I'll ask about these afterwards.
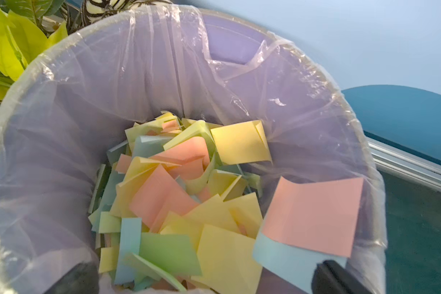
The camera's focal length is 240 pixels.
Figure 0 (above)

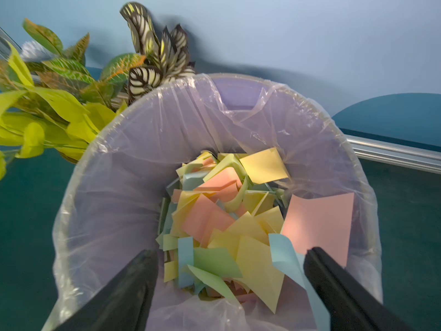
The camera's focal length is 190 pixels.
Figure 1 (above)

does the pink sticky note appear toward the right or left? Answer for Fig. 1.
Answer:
right
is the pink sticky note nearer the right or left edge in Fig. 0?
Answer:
right
